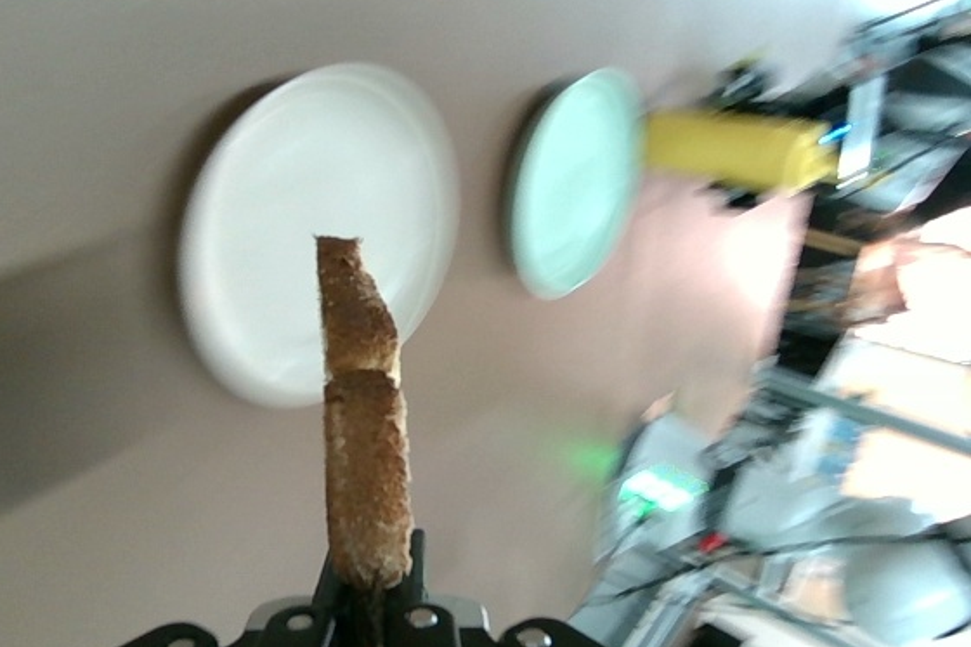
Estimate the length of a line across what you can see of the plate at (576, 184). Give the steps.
True span ~ 20.8 cm
Edge pixels: (553, 298), (596, 71)
Span in pixels = sqrt((596 - 553)**2 + (298 - 71)**2) = 231 px
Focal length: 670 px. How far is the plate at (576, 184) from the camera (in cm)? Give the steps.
Depth = focal length * true span / span in pixels = 670 * 20.8 / 231 = 60.3 cm
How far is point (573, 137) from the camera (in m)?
0.621
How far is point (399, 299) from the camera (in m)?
0.482
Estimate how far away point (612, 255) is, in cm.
78.1
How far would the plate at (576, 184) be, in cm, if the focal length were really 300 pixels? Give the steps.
Depth = focal length * true span / span in pixels = 300 * 20.8 / 231 = 27.0 cm
